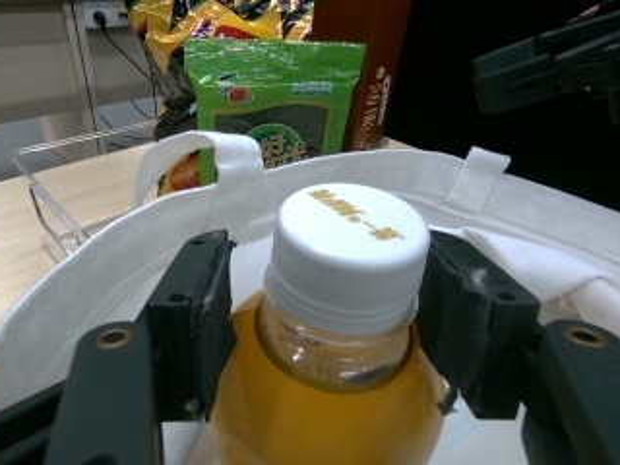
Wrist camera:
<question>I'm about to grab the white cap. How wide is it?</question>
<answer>~2.5 cm</answer>
